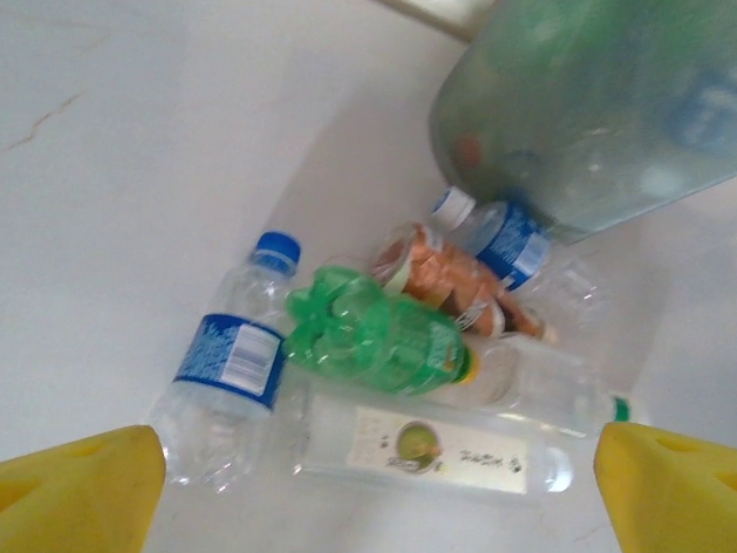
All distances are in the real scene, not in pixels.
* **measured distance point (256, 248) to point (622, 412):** 30.9 cm.
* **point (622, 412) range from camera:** 36.1 cm.
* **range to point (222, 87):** 36.4 cm.
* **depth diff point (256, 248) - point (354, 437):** 4.8 cm.
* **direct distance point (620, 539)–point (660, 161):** 28.9 cm.
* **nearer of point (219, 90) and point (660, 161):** Point (660, 161).
